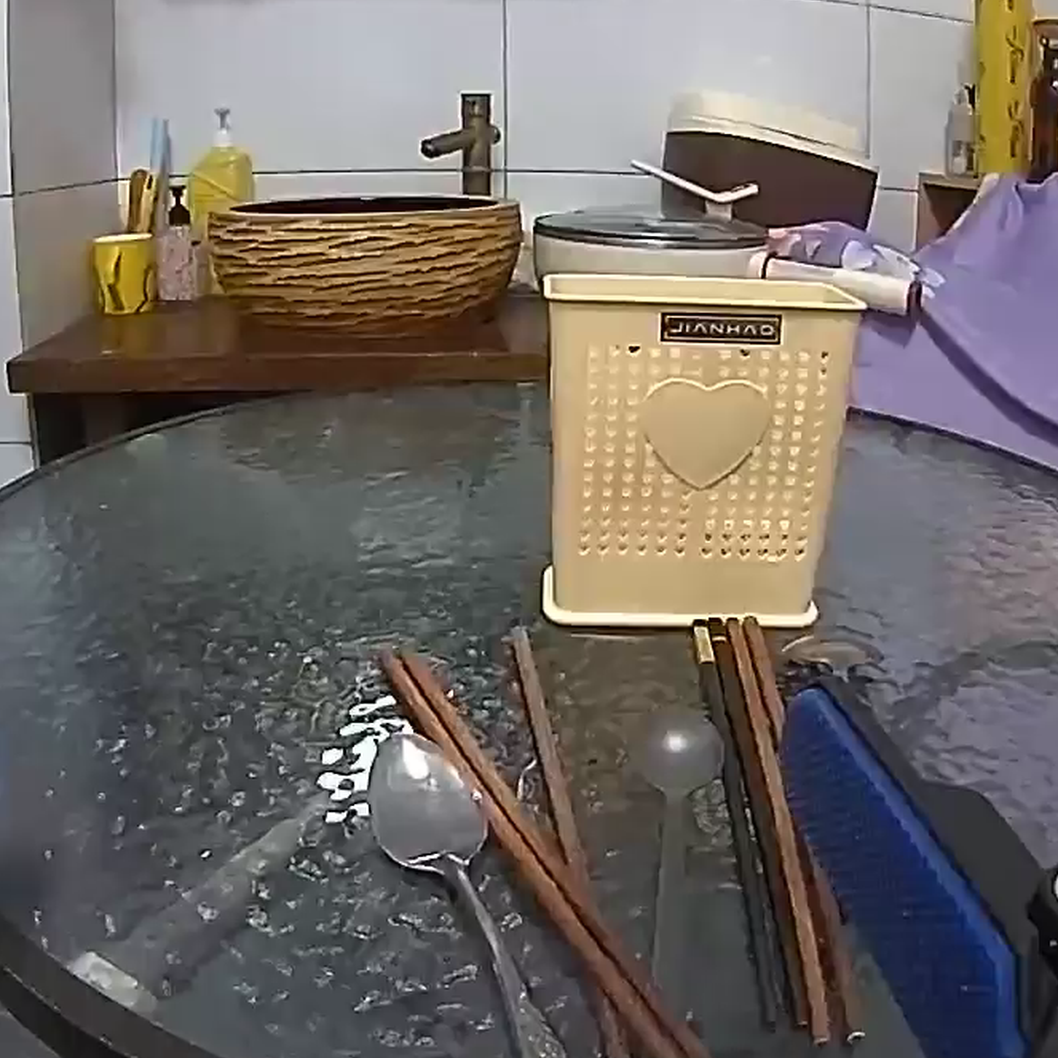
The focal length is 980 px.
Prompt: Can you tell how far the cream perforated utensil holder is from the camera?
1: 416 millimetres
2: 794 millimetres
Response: 1: 416 millimetres

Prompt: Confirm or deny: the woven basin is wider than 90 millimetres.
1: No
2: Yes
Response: 2: Yes

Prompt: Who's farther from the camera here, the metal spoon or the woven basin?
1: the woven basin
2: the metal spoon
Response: 1: the woven basin

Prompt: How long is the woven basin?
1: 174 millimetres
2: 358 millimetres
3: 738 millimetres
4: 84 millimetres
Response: 2: 358 millimetres

